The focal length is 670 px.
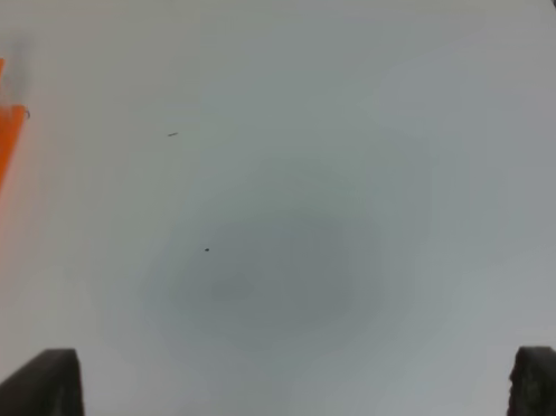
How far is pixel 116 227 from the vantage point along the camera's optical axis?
46.2 cm

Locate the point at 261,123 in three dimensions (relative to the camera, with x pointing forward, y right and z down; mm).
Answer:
(526, -13, -66)

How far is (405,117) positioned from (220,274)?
19.6 cm

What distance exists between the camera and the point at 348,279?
1.385 ft

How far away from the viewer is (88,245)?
0.453 m

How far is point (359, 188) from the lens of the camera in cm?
47.4

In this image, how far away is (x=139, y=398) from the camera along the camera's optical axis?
376 mm

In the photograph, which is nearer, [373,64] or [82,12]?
[373,64]

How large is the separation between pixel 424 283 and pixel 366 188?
0.088m

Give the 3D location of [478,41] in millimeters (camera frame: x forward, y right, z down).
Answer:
(579, 169, -140)

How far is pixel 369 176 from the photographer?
481mm

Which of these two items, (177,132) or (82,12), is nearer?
(177,132)

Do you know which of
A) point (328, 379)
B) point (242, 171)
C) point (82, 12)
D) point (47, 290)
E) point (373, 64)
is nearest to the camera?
point (328, 379)

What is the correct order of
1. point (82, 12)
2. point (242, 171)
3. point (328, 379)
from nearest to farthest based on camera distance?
point (328, 379) < point (242, 171) < point (82, 12)

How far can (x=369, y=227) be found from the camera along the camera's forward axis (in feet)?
1.475

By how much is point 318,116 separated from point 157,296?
197mm

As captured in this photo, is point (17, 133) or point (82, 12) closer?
point (17, 133)

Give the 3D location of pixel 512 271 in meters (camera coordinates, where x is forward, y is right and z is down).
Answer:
(0.420, 0.145, 0.039)

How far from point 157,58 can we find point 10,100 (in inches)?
5.10

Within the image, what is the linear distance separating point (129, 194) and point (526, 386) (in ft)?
1.317

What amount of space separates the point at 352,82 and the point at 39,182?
257mm

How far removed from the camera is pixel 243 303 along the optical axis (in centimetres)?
41.4

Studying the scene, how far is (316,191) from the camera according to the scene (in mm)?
474
